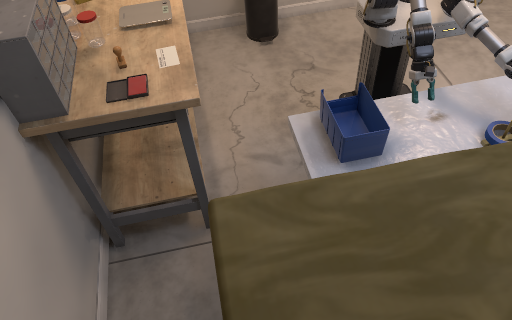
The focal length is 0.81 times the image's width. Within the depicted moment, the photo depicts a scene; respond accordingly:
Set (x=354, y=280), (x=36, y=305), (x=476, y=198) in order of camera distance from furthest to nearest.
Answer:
(x=36, y=305), (x=476, y=198), (x=354, y=280)

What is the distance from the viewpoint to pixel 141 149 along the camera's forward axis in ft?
7.022

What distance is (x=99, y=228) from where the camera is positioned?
2.011m

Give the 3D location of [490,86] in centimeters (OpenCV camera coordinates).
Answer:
(87.6, -27.5, 155.4)

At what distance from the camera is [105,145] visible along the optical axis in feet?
7.133

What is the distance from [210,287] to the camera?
6.201ft

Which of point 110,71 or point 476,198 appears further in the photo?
point 110,71

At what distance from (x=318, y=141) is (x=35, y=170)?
979 millimetres

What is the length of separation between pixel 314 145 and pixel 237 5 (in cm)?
214.8

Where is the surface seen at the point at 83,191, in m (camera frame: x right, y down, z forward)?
(-0.706, 0.129, 1.702)

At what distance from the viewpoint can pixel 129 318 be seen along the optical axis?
181.8 cm

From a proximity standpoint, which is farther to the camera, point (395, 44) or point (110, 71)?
point (395, 44)

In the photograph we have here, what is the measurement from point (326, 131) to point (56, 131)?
35.88 inches

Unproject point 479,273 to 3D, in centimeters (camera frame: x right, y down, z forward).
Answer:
(14.6, 7.4, 27.1)

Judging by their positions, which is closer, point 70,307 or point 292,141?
point 70,307

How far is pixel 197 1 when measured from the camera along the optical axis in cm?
311.0

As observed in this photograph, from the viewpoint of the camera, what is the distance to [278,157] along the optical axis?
2.378 m

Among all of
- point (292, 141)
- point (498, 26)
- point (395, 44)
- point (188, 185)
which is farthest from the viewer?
point (498, 26)

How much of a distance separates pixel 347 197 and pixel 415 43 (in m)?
1.108

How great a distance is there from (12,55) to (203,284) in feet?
3.973

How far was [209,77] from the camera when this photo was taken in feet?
9.501

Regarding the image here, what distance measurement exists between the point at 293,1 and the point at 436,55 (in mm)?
1154

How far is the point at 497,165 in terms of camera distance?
32.8cm
